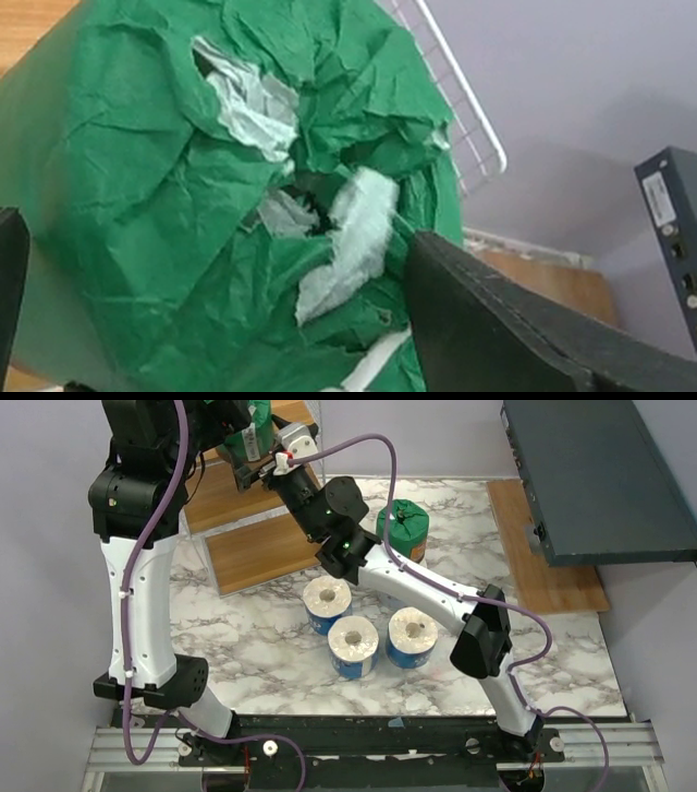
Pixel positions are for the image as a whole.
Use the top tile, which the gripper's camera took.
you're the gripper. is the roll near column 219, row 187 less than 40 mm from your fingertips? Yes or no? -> yes
